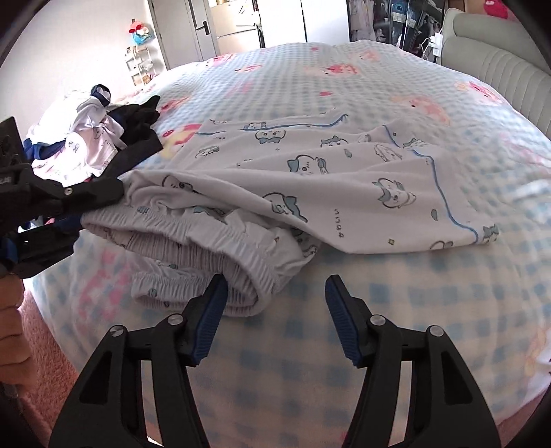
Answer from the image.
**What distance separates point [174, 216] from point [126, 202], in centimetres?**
3.6 centimetres

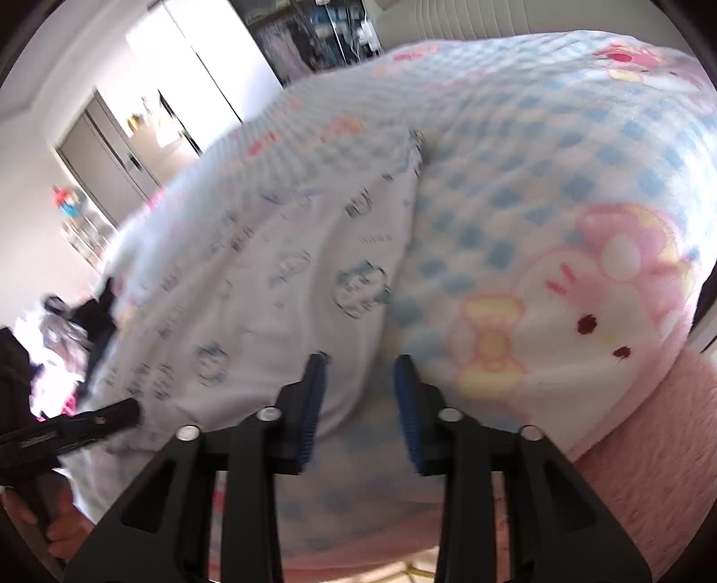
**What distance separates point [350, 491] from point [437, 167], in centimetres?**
23.0 centimetres

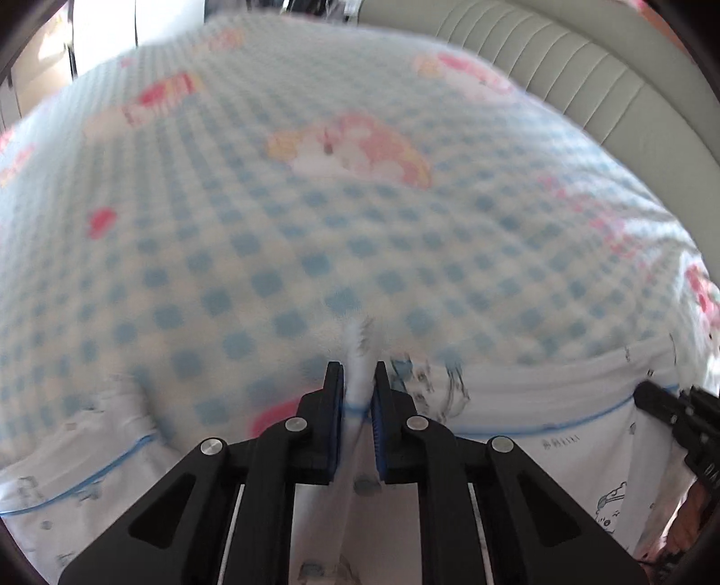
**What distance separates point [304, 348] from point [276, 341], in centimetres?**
1.5 centimetres

